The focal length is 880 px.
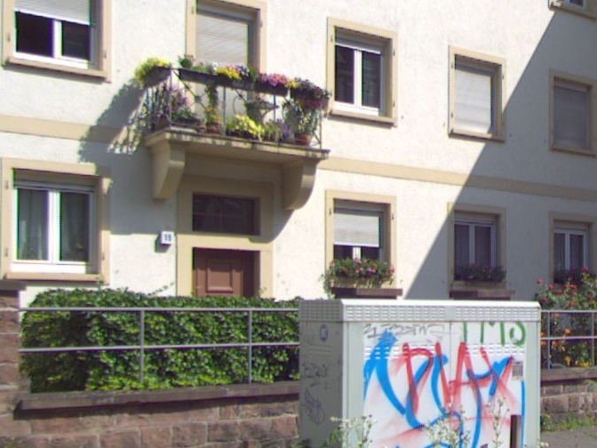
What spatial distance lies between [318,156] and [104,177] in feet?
10.9

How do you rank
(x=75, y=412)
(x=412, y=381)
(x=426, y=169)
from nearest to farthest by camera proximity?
(x=412, y=381) < (x=75, y=412) < (x=426, y=169)

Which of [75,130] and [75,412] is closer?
[75,412]

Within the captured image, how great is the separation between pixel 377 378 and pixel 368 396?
10cm

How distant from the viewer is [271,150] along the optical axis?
14.5 meters

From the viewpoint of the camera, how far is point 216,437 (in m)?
8.17

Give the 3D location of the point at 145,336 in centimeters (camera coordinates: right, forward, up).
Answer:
(-140, 851, -102)

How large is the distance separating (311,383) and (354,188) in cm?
1145

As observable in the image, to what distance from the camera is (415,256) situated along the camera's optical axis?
54.7ft

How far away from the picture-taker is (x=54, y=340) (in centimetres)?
862

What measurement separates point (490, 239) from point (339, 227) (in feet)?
11.9

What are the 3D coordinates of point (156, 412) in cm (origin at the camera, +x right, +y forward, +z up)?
(-123, 799, -160)

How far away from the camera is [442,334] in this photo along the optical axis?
4.85 metres

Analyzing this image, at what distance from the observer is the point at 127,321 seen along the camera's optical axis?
848cm

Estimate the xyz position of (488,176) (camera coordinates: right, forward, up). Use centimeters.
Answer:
(383, 1762, 94)

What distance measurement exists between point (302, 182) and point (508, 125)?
17.8ft

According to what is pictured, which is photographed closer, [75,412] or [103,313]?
[75,412]

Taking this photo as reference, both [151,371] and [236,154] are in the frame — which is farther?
[236,154]

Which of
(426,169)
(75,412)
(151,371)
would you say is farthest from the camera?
(426,169)

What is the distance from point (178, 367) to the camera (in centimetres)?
859

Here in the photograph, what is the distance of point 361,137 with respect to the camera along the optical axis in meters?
16.3

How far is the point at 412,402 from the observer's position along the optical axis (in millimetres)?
4723

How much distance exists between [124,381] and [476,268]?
1028 centimetres
